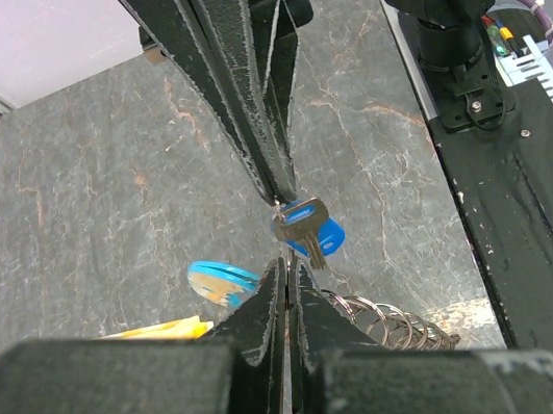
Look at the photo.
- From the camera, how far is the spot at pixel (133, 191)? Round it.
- The spot at pixel (133, 191) is at a depth of 55 centimetres.
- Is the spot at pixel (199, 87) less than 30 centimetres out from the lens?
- Yes
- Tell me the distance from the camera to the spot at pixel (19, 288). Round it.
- From where the picture was taken, the spot at pixel (19, 288) is about 55 centimetres away.
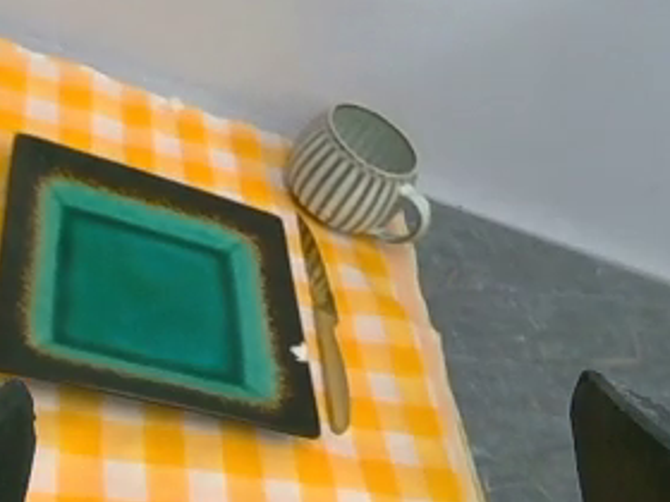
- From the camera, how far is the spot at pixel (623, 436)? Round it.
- The spot at pixel (623, 436) is at a depth of 13 centimetres.
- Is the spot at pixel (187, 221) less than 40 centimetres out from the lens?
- No
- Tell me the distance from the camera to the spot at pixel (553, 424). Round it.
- From where the picture was taken, the spot at pixel (553, 424) is about 75 centimetres away.
